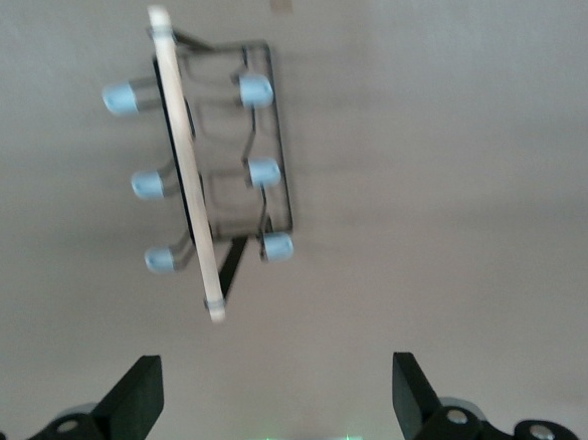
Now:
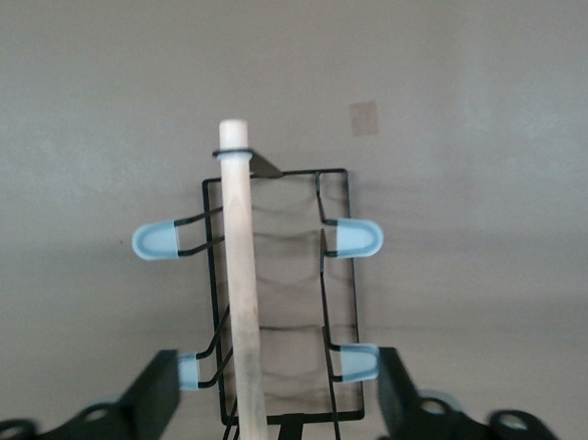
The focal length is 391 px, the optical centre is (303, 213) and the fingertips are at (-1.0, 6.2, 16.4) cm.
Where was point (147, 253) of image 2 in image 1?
[115, 111]
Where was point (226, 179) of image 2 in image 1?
[159, 54]
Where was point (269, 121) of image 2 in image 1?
[201, 1]
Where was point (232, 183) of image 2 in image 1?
[163, 57]
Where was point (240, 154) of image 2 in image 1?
[165, 31]
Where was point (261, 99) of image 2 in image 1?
out of view
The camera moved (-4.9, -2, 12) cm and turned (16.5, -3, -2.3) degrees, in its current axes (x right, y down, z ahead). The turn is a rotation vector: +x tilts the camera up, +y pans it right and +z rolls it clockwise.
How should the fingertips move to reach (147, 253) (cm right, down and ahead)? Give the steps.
In image 1: (115, 111)
Lens distortion: small, but the parallax is too slight for a reliable depth
Depth by eye: about 20.6 cm
Right of the camera = (x - centre x) * depth / focal length = (147 - 303) * 20.6 / 391 = -8.2 cm
Down from the camera = (y - centre y) * depth / focal length = (253 - 213) * 20.6 / 391 = 2.1 cm
Offset = (right, down, depth) - fingertips = (-8.2, 2.1, 20.6) - (-1.0, 6.2, 16.4) = (-7.2, -4.1, 4.2) cm
Between the fingers? no
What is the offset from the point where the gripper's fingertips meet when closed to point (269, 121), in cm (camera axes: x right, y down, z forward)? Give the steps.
In image 1: (201, 1)
Lens distortion: small
Corrected for the turn = (201, 1) rotated by (-16.5, 3, 2.3) degrees = (237, 129)
Shift in x = 237 - 269 = -32 px
Pixels from centre = 237 - 303 = -66 px
Depth = (focal length * move right - pixels from centre * move ahead) / shift = (391 * (-4.9) - (-66) * 12) / (-32) = (-1915.9 - (-792)) / (-32) = -1123.9 / (-32) = 35.1 cm
Right of the camera = (x - centre x) * depth / focal length = (269 - 303) * 35.1 / 391 = -3.1 cm
Down from the camera = (y - centre y) * depth / focal length = (121 - 213) * 35.1 / 391 = -8.3 cm
Offset = (right, down, depth) - fingertips = (-3.1, -8.3, 35.1) - (-1.0, 6.2, 16.4) = (-2.1, -14.5, 18.7) cm
Between the fingers? no
